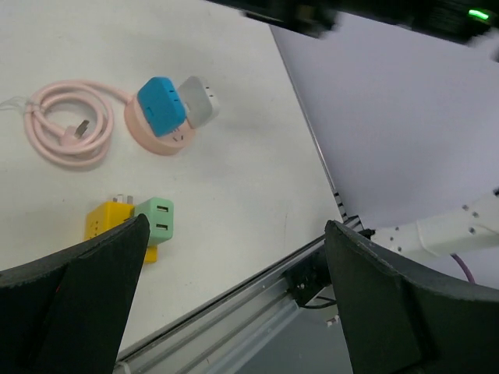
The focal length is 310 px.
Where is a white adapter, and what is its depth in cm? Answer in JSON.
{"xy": [198, 97], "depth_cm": 42.7}
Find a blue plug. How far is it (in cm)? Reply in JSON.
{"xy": [158, 99], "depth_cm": 38.1}
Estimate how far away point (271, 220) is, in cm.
57.0
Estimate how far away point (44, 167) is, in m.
0.323
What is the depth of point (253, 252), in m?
0.509
